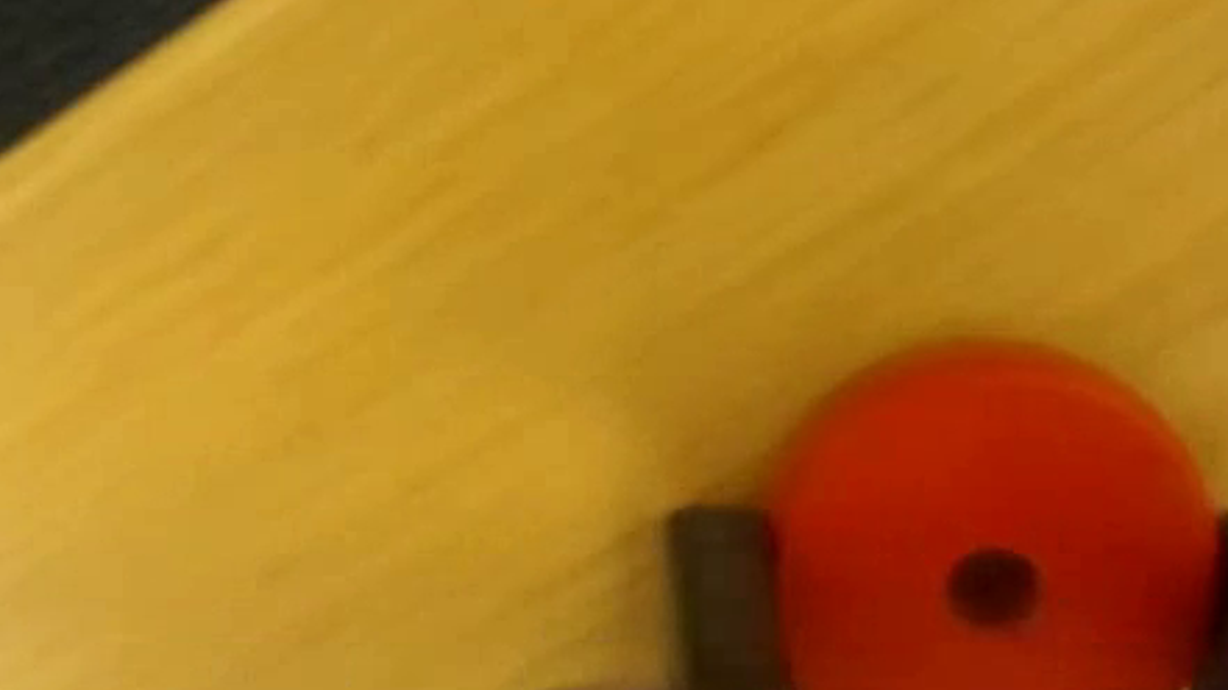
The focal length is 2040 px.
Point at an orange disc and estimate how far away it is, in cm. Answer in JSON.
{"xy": [989, 488], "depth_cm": 15.7}
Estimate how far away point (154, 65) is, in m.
0.166
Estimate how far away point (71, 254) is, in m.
0.167
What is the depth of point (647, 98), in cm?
16.6
